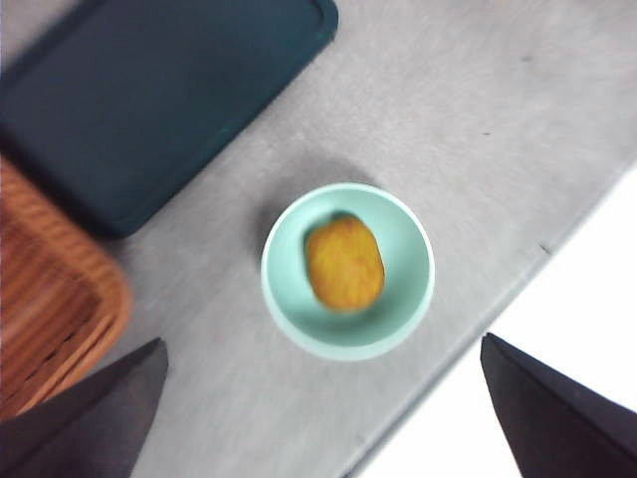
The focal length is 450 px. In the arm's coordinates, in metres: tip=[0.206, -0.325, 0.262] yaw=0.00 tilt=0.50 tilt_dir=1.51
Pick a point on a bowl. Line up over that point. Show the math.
Bowl: pixel (284, 300)
Where the gripper would land: (318, 319)
Gap right in the image ~ -0.025 m
Gap up in the image ~ 0.015 m
Image right, in the arm's axes = (cos(yaw), sin(yaw)) = (cos(0.00), sin(0.00)) = (1.000, 0.000)
Image up, in the arm's axes = (-sin(yaw), cos(yaw)) = (0.000, 1.000)
Move = gap right * image right + gap up * image up = -0.025 * (1.000, 0.000) + 0.015 * (0.000, 1.000) = (-0.025, 0.015) m
New position = tip + move = (0.206, -0.325) + (-0.025, 0.015) = (0.181, -0.310) m
Length of the move = sqrt((-0.025)**2 + 0.015**2) = 0.029 m
Lined up already (within 0.02 m)? 0.029 >= 0.02, so no
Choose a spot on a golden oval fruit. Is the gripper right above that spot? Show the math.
Golden oval fruit: pixel (345, 263)
Where the gripper would land: (318, 319)
Gap right in the image ~ 0.020 m
Gap up in the image ~ 0.041 m
Image right, in the arm's axes = (cos(yaw), sin(yaw)) = (cos(0.00), sin(0.00)) = (1.000, 0.000)
Image up, in the arm's axes = (-sin(yaw), cos(yaw)) = (0.000, 1.000)
Move = gap right * image right + gap up * image up = 0.020 * (1.000, 0.000) + 0.041 * (0.000, 1.000) = (0.020, 0.041) m
New position = tip + move = (0.206, -0.325) + (0.020, 0.041) = (0.226, -0.284) m
Length of the move = sqrt(0.020**2 + 0.041**2) = 0.046 m
Lined up (within 0.02 m)? 0.046 >= 0.02, so no
